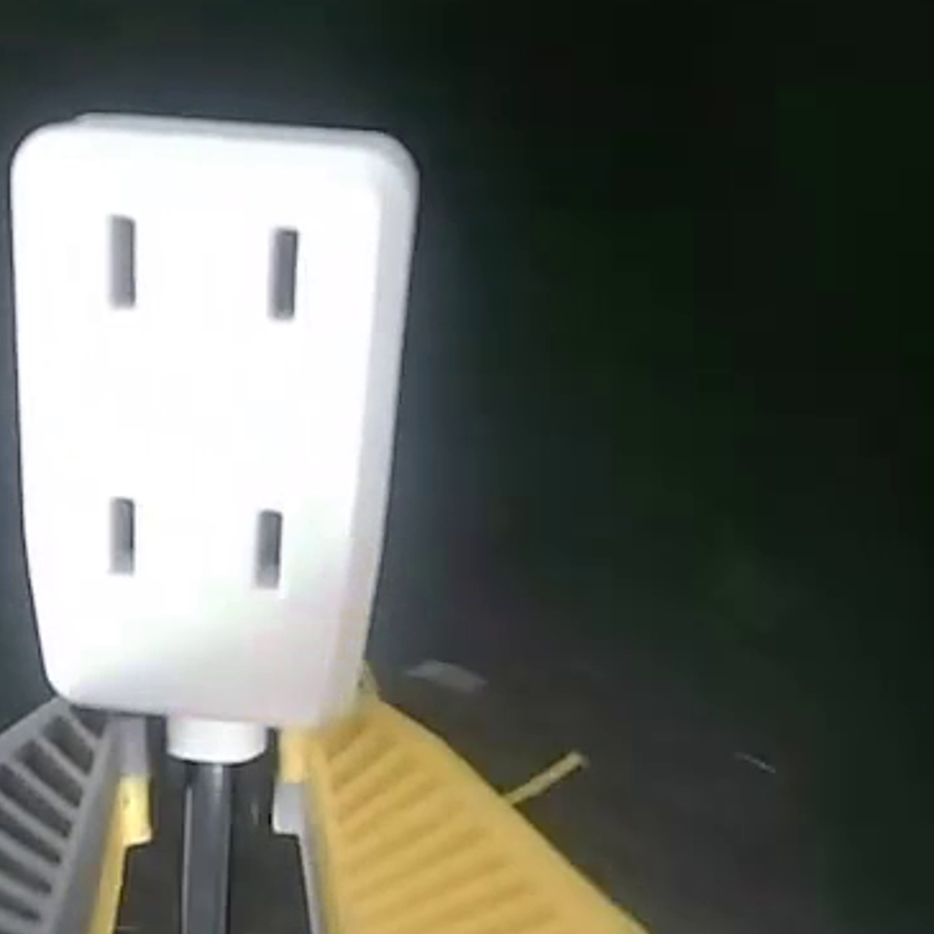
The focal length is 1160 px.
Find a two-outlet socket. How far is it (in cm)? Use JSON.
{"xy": [211, 410], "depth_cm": 10.7}
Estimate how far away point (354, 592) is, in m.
0.114
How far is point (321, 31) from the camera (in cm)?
13.0
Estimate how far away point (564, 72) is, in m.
0.126
